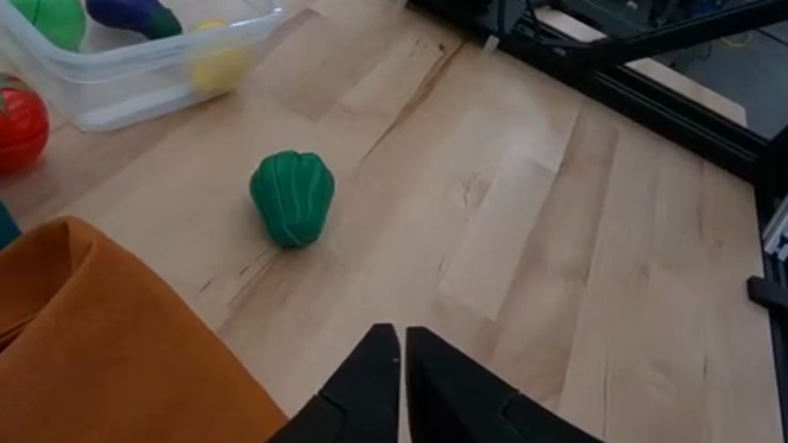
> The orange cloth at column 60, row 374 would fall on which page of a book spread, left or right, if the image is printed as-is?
left
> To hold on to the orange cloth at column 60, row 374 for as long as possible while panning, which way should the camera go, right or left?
left
